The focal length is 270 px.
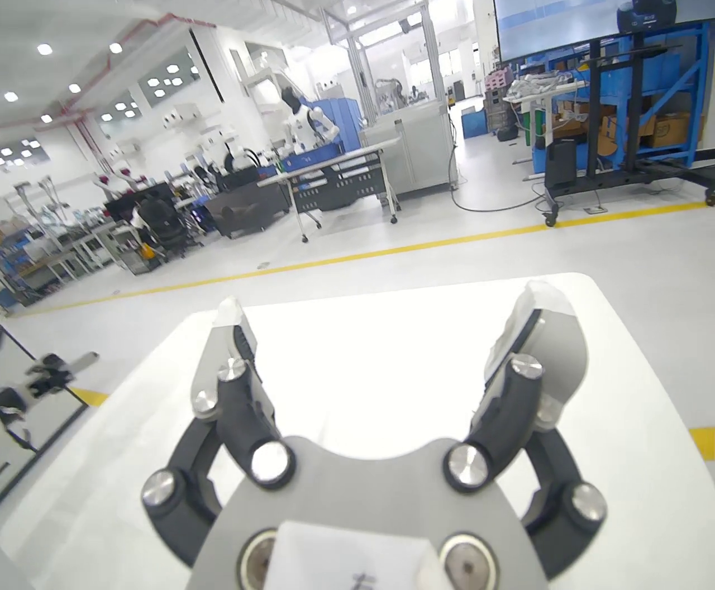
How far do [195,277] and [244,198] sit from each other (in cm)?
132.4

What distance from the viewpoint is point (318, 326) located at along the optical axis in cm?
56.4

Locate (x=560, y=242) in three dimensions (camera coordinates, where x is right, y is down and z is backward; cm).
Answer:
(124.3, -24.3, -162.2)

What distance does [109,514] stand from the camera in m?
0.343

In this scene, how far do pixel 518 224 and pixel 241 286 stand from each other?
2.409 meters

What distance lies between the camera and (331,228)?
10.245ft

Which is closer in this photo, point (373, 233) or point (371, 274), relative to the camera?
point (371, 274)

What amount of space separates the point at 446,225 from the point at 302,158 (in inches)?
63.41

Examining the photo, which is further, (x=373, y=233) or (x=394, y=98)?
(x=394, y=98)

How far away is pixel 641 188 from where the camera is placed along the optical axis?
71.36 inches

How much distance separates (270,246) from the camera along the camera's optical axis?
3.237m

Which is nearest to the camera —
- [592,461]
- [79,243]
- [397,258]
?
[592,461]

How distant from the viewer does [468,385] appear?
14.17 inches

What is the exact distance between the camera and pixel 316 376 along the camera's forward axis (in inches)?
17.81

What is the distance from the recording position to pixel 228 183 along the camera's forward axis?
3.808m

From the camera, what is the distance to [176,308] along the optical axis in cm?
254.0

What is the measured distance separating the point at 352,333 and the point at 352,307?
8.0cm

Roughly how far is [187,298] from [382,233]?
207.9 cm

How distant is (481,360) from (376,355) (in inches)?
6.43

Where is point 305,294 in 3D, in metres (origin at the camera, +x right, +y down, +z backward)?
(-0.413, 0.100, -2.023)

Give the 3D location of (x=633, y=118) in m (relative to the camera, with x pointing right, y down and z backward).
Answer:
(1.816, -1.085, -1.615)

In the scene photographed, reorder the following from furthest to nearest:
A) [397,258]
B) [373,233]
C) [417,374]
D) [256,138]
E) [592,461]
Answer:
[256,138]
[373,233]
[397,258]
[417,374]
[592,461]

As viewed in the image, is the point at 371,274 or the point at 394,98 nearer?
the point at 371,274
